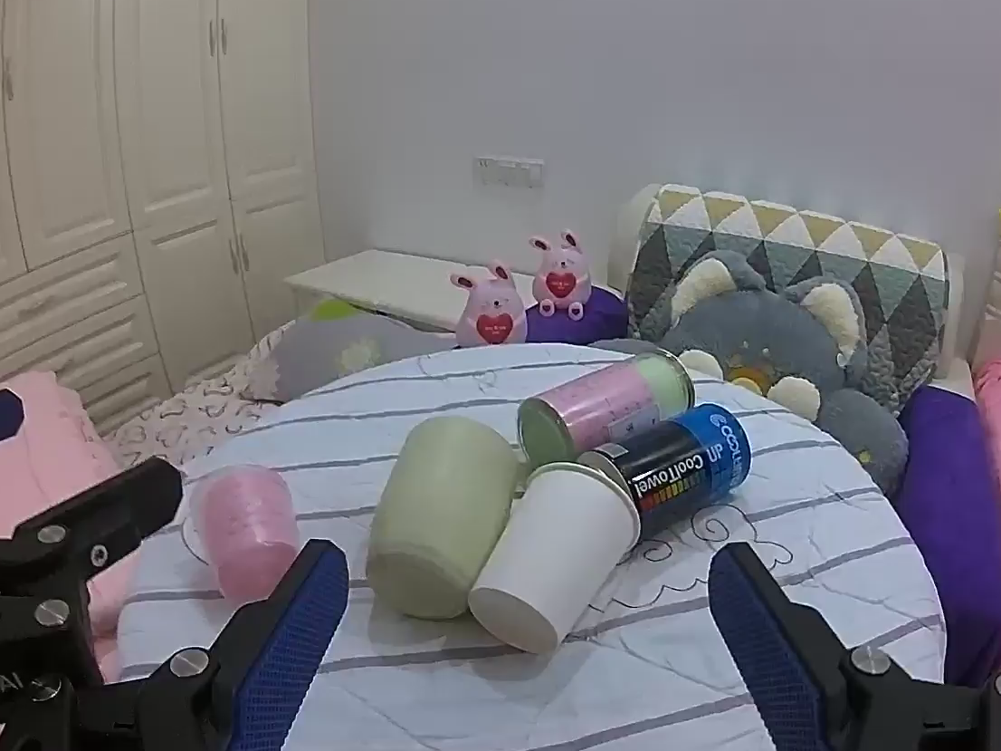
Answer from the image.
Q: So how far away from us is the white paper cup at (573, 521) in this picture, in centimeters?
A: I'd say 28.6 centimeters.
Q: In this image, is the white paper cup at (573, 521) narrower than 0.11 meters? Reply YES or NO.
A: YES.
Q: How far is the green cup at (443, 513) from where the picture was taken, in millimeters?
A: I'd estimate 288 millimeters.
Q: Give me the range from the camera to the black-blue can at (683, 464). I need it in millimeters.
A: 335 millimeters, roughly.
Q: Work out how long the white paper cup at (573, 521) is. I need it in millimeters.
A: Probably 104 millimeters.
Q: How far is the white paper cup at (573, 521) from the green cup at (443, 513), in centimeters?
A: Around 6.8 centimeters.
